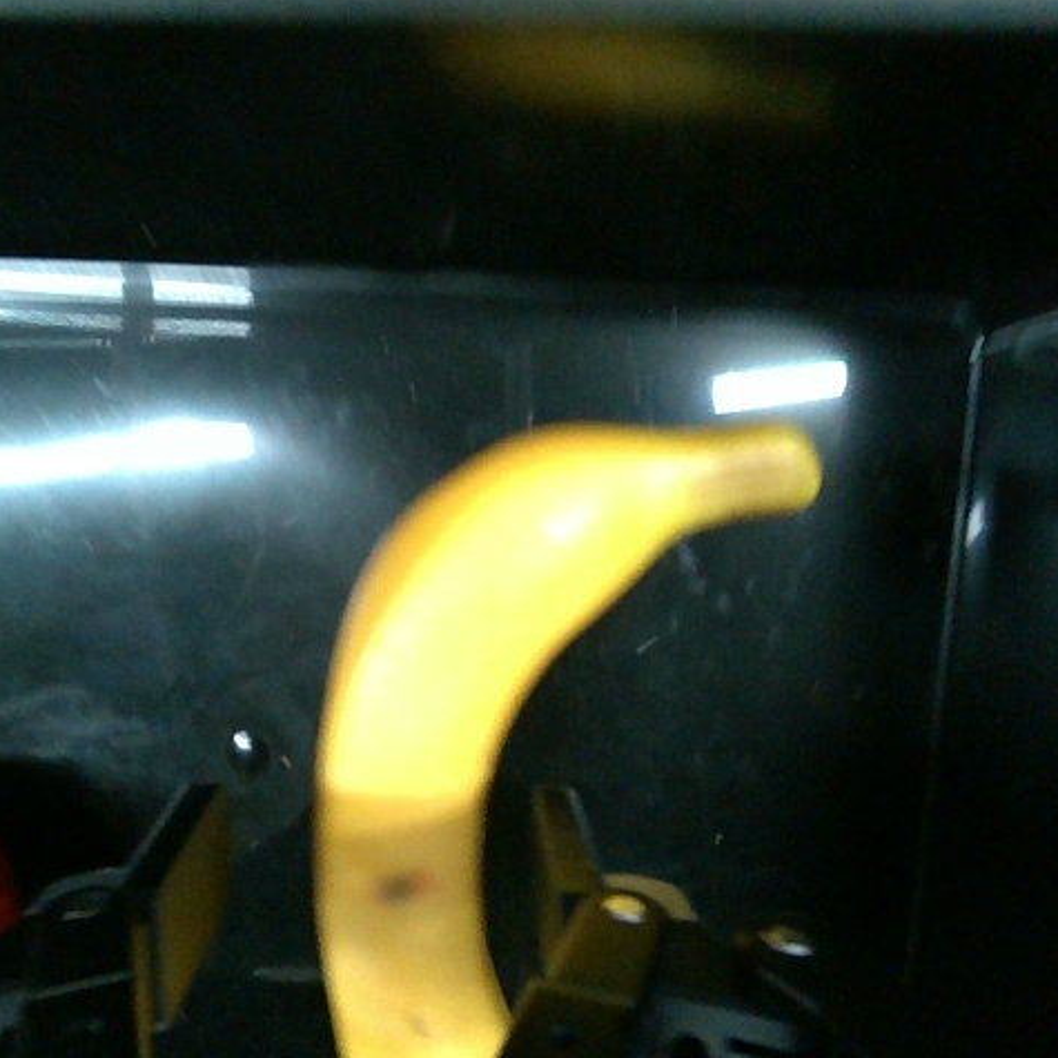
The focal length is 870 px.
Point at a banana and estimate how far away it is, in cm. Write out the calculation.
Pixel: (544, 529)
Endpoints: (327, 990), (650, 428)
Apparent size = √((650 - 327)² + (990 - 428)²) = 648 px
Real size ≈ 11.9 cm
Distance from the camera = focal length × real size / apparent size = 870 × 11.9 / 648 = 16.0 cm
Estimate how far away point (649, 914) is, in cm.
11.3
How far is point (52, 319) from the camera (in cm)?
19.6
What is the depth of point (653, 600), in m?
0.185
